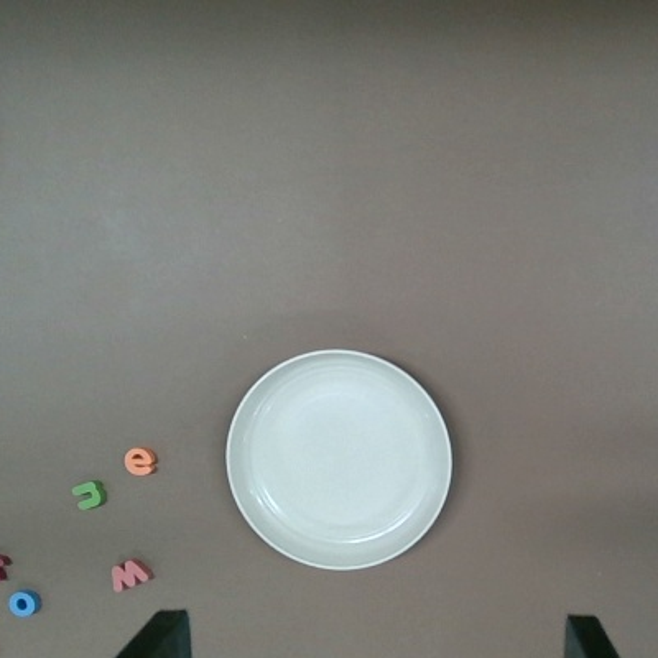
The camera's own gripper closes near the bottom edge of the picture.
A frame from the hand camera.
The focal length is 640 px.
- does the beige plate seen at [339, 459] fall within 9in of gripper tips
Write 1 for yes and 0 for no.
- 0
